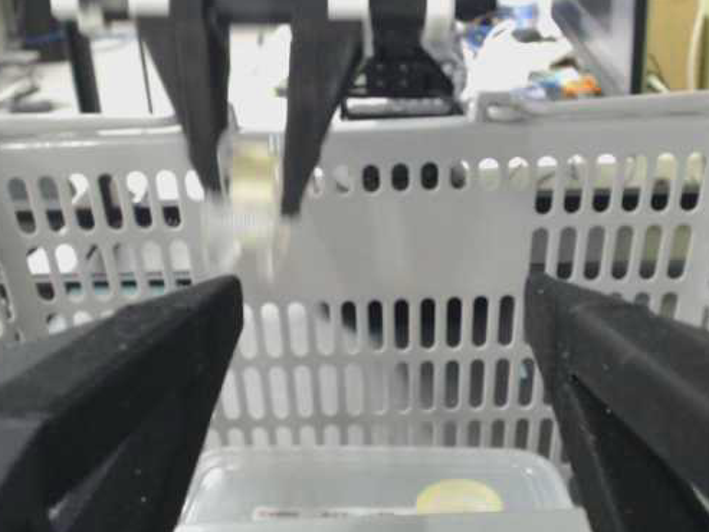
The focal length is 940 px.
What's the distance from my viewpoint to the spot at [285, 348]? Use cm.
approx. 44.8 centimetres

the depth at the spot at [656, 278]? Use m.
approx. 0.437 metres

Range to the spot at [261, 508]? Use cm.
approx. 42.3 centimetres

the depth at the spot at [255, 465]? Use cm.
approx. 44.3 centimetres

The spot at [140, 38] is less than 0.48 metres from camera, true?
yes

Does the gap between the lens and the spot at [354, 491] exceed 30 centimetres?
yes

